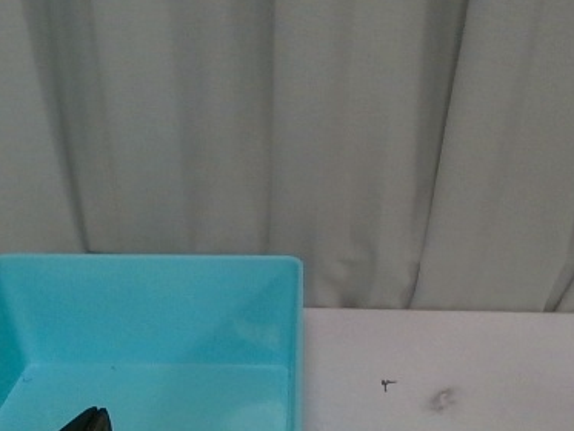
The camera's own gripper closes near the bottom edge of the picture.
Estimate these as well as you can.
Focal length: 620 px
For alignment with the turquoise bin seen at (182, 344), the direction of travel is left.
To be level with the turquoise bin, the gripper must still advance 34.0 cm.
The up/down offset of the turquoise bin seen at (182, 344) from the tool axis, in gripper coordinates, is 23.0 cm down.
